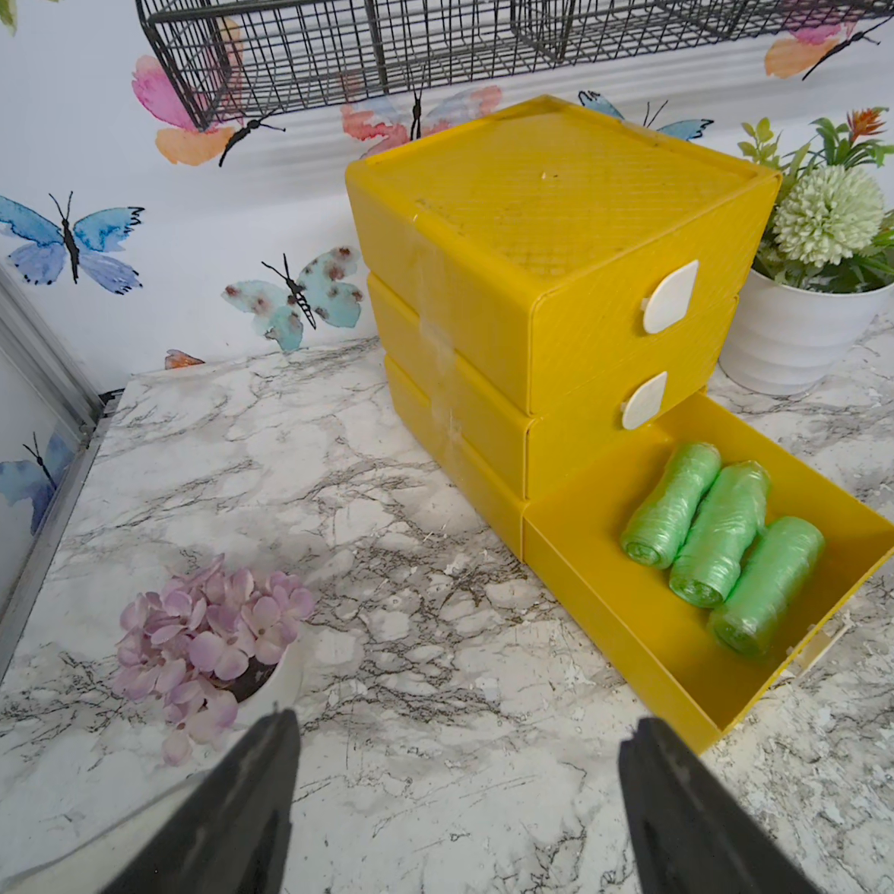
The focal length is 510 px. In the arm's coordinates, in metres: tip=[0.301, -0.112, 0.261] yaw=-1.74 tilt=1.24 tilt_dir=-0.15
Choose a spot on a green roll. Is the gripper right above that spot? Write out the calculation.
Green roll: pixel (660, 521)
Spot straight below the gripper: (480, 891)
Offset right in the image ≈ 0.137 m
Offset up in the image ≈ 0.189 m
Image right, in the arm's axes = (cos(yaw), sin(yaw)) = (cos(-1.74), sin(-1.74)) = (-0.168, -0.986)
Image up, in the arm's axes = (-sin(yaw), cos(yaw)) = (0.986, -0.168)
Move = offset right × image right + offset up × image up = 0.137 × (-0.168, -0.986) + 0.189 × (0.986, -0.168) = (0.163, -0.167) m
New position = tip + move = (0.301, -0.112) + (0.163, -0.167) = (0.464, -0.279) m
Distance to move = √(0.163² + (-0.167)²) = 0.233 m
Lined up (within 0.02 m)? 0.233 ≥ 0.02, so no
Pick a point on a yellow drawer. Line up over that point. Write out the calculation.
Yellow drawer: pixel (529, 220)
Spot straight below the gripper: (480, 891)
Offset right in the image ≈ 0.040 m
Offset up in the image ≈ 0.244 m
Image right, in the arm's axes = (cos(yaw), sin(yaw)) = (cos(-1.74), sin(-1.74)) = (-0.168, -0.986)
Image up, in the arm's axes = (-sin(yaw), cos(yaw)) = (0.986, -0.168)
Move = offset right × image right + offset up × image up = 0.040 × (-0.168, -0.986) + 0.244 × (0.986, -0.168) = (0.234, -0.080) m
New position = tip + move = (0.301, -0.112) + (0.234, -0.080) = (0.535, -0.192) m
Distance to move = √(0.234² + (-0.080)²) = 0.247 m
Lined up before the move (within 0.02 m)? 0.247 ≥ 0.02, so no
